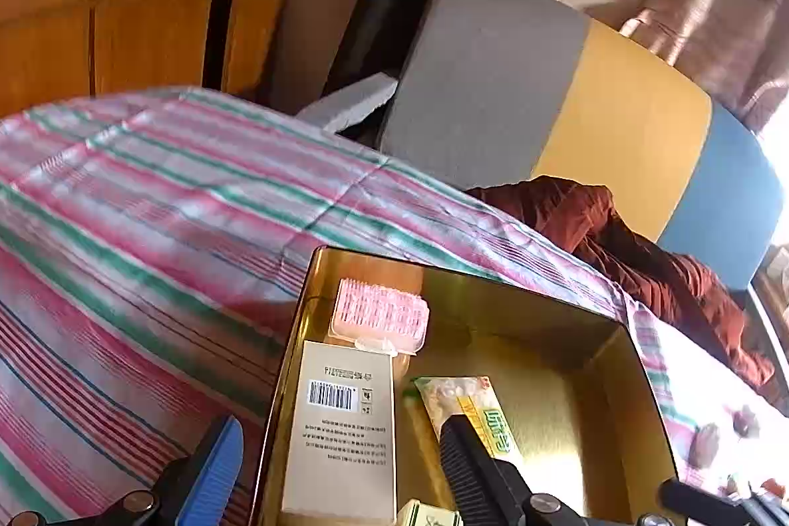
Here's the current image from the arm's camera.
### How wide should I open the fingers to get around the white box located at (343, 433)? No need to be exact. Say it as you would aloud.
Five centimetres

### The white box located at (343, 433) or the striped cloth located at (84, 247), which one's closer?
The white box

